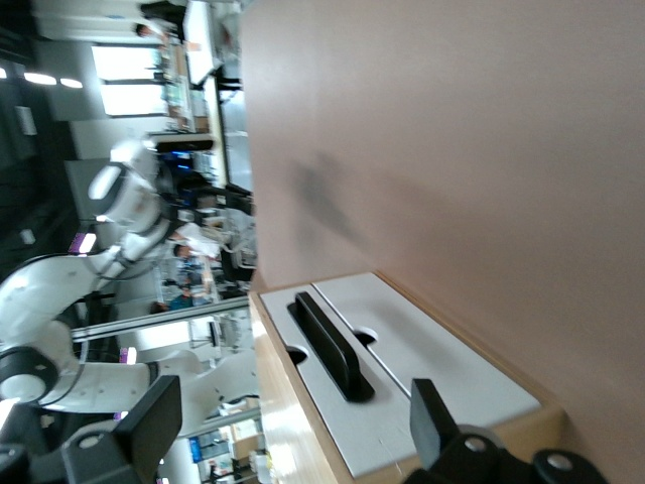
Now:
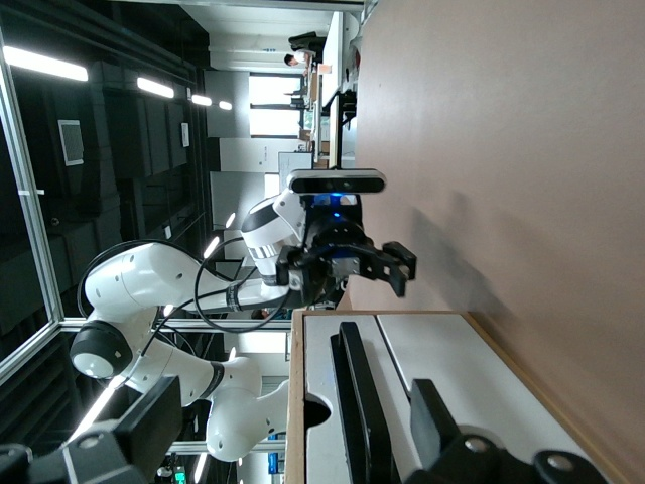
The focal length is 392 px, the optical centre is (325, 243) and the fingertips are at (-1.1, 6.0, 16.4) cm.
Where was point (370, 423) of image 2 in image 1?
[342, 348]
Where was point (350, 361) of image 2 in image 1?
[314, 317]
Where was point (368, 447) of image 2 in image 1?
[345, 361]
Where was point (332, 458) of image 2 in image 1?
[319, 377]
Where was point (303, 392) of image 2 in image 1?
[284, 346]
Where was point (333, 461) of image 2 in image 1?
[320, 379]
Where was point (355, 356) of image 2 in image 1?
[316, 313]
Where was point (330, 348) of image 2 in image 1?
[289, 313]
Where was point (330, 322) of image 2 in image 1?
[281, 295]
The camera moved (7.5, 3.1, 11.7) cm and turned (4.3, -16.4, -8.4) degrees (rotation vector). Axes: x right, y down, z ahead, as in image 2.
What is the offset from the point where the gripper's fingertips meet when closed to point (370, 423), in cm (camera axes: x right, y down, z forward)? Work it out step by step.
Match in image 1: (342, 348)
Lens distortion: small
Without the rotation = (342, 348) rotated by (-4.3, 16.4, 8.4) degrees = (441, 397)
Parallax in x = 441 − 370 = 71 px
Pixels from centre = 441 − 325 = 116 px
Depth = (focal length × move right − pixels from centre × move ahead) ÷ parallax = (392 × 7.5 − 116 × 11.7) ÷ 71 = (2940 − 1357.2) ÷ 71 = 1582.8 ÷ 71 = 22.3 cm
Right of the camera ≈ 2.6 cm
Down from the camera ≈ 10.4 cm
Offset = (right, down, depth) − fingertips = (2.6, 10.4, 22.3) − (-1.1, 6.0, 16.4) = (3.7, 4.4, 5.9) cm
Between the fingers? no
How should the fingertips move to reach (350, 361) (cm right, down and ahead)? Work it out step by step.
Match in image 1: (314, 317)
Lens distortion: small
Without the rotation = (314, 317) rotated by (-4.3, 16.4, 8.4) degrees = (415, 357)
Parallax in x = 415 − 350 = 65 px
Pixels from centre = 415 − 325 = 90 px
Depth = (focal length × move right − pixels from centre × move ahead) ÷ parallax = (392 × 7.5 − 90 × 11.7) ÷ 65 = (2940 − 1053) ÷ 65 = 1887 ÷ 65 = 29.0 cm
Right of the camera = (x − centre x) × depth ÷ focal length = (350 − 325) × 29.0 ÷ 392 = 1.8 cm
Down from the camera = (y − centre y) × depth ÷ focal length = (361 − 243) × 29.0 ÷ 392 = 8.7 cm
Offset = (right, down, depth) − fingertips = (1.8, 8.7, 29.0) − (-1.1, 6.0, 16.4) = (2.9, 2.7, 12.6) cm
Between the fingers? no
